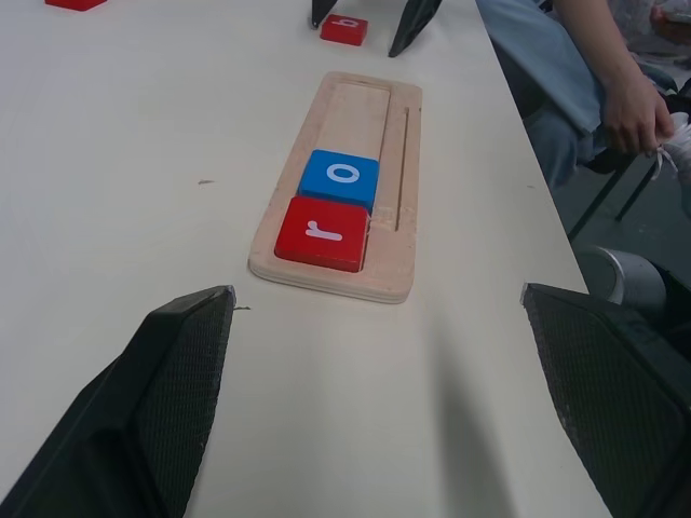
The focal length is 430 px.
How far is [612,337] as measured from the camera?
7.1 centimetres

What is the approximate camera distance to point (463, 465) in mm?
132

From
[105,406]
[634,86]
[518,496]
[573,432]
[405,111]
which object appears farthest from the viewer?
[634,86]

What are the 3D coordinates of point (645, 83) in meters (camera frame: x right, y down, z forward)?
(0.522, -0.310, 0.731)

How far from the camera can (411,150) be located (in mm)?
246

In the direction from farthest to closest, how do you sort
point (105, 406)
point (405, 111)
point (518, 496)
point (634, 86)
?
point (634, 86) → point (405, 111) → point (518, 496) → point (105, 406)

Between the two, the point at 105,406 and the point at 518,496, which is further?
the point at 518,496

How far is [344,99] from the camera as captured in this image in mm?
284

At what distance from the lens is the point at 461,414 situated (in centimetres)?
14.4

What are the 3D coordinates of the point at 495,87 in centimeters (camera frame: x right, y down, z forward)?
(11.5, -13.4, 32.6)

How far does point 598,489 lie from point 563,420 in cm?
1.4

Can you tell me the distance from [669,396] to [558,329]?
0.028 m

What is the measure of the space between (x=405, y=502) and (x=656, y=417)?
8.4cm

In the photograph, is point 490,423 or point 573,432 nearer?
point 573,432

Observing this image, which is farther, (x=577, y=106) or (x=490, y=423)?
(x=577, y=106)

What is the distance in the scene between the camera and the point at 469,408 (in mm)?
146

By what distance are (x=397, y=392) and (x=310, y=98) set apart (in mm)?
211

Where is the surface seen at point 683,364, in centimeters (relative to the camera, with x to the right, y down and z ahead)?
(5.2, 1.6, 6.4)

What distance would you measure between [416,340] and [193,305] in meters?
0.101

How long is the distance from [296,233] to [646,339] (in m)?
0.132

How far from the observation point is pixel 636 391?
0.066 m

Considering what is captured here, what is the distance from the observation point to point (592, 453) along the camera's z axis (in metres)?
0.076

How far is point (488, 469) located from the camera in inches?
5.18
